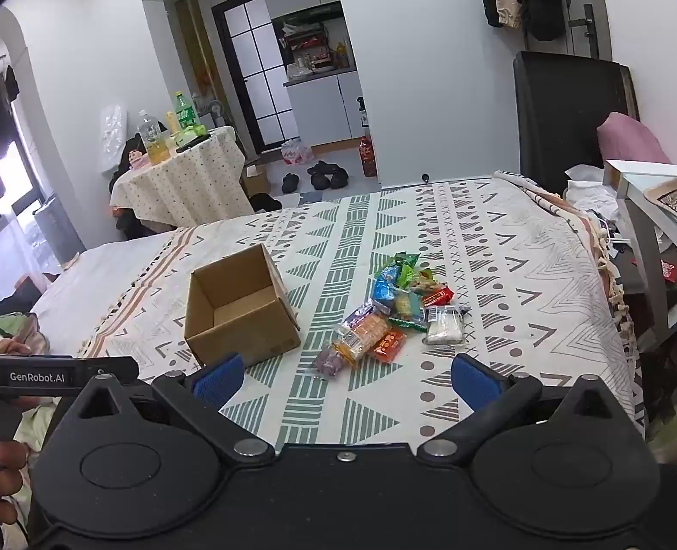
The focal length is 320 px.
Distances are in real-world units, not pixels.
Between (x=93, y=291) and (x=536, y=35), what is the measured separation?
192.6cm

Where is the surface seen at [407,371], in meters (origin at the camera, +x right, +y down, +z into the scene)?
(0.090, 0.126, 0.402)

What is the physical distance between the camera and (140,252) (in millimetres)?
1003

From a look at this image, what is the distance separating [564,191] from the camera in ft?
2.08

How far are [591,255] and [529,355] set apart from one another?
0.24 m

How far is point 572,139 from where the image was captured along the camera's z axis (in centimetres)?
61.1

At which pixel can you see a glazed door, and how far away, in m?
[259, 82], 2.950 m

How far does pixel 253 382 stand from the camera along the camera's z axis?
0.45m

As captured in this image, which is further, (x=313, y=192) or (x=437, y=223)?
(x=313, y=192)

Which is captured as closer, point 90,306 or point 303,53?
point 90,306

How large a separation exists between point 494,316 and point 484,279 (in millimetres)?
88

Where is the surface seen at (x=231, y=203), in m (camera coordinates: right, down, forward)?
(-0.433, -0.287, 1.233)

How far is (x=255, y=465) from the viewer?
2.03 inches

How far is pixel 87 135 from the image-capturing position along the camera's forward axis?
138.0 cm

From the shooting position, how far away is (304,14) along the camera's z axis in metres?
2.20

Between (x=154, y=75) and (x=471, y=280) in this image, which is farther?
(x=154, y=75)

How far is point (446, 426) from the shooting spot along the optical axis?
326mm

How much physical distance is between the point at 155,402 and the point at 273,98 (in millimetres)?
3613
